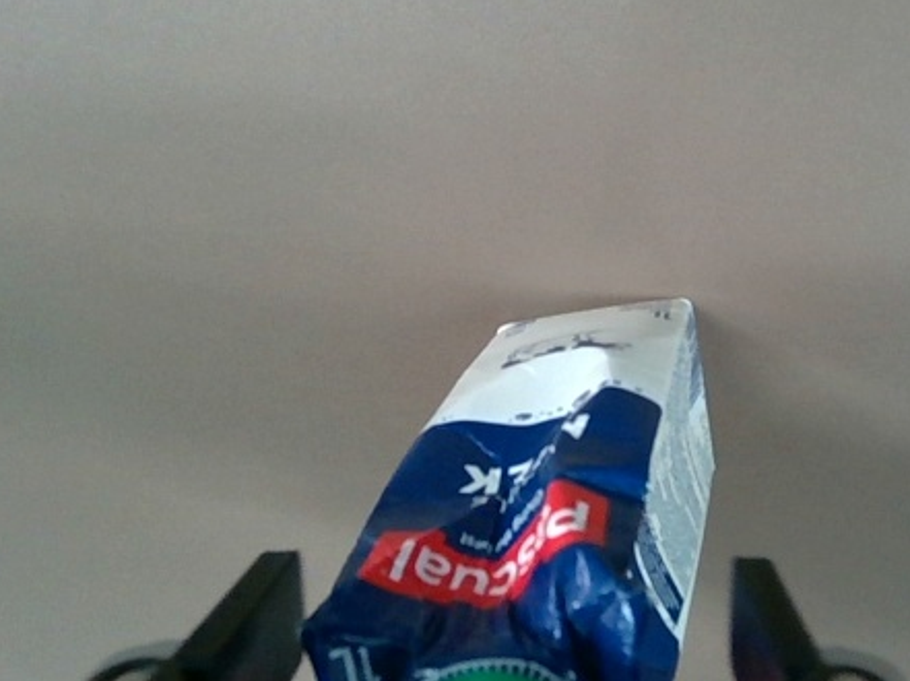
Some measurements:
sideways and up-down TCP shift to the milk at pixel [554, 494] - Right: 1 centimetre; up: 2 centimetres.
